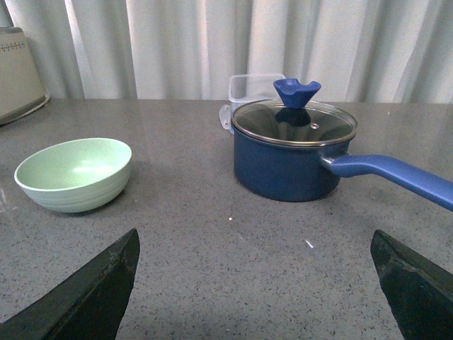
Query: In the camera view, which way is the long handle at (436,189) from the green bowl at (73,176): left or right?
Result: right
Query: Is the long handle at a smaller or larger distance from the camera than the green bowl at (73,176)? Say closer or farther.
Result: closer
